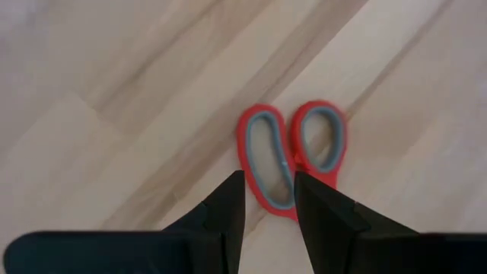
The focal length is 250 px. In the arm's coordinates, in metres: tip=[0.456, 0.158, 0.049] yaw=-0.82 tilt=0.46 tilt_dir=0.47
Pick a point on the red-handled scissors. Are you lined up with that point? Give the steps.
Red-handled scissors: pixel (289, 152)
Going straight down, the gripper lands at: (252, 173)
Error right in the image ~ 0.023 m
Error up in the image ~ 0.013 m
Image right, in the arm's axes = (cos(yaw), sin(yaw)) = (cos(-0.82), sin(-0.82)) = (0.682, -0.731)
Image up, in the arm's axes = (-sin(yaw), cos(yaw)) = (0.731, 0.682)
Move = error right * image right + error up * image up = 0.023 * (0.682, -0.731) + 0.013 * (0.731, 0.682) = (0.025, -0.008) m
Goal = tip + move = (0.456, 0.158) + (0.025, -0.008) = (0.481, 0.150) m
Length of the move = sqrt(0.025**2 + (-0.008)**2) = 0.026 m
Lined up (within 0.02 m)? 0.026 >= 0.02, so no
